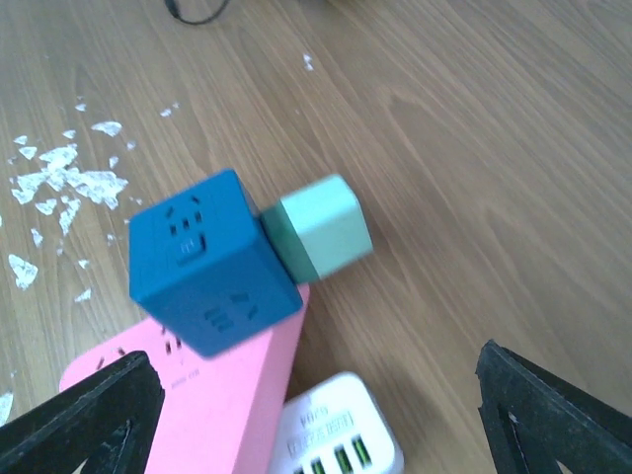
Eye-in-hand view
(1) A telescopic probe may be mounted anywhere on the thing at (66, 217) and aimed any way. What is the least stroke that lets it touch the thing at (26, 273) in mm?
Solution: 30 millimetres.
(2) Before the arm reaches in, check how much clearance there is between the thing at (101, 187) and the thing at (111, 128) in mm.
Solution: 34 millimetres.
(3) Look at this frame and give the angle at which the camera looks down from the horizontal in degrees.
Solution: 68°.
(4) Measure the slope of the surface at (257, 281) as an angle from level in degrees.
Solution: 66°.
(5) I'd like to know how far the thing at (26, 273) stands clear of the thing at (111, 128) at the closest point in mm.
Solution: 116 millimetres.
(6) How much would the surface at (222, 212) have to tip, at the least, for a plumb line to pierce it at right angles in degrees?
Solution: 22°.
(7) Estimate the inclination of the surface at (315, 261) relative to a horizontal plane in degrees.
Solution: 63°.
